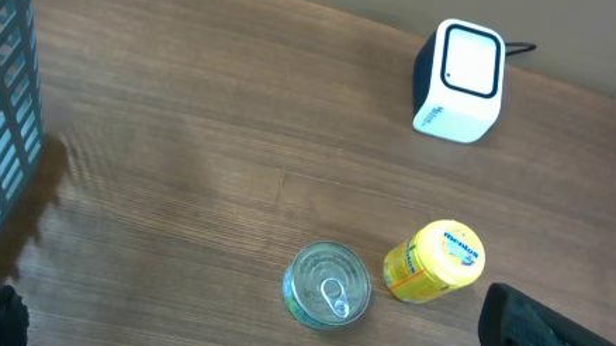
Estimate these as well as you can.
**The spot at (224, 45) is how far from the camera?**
555mm

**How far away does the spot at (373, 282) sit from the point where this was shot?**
469mm

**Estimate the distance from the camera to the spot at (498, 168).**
591mm

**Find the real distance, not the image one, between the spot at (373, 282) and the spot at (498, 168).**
237mm

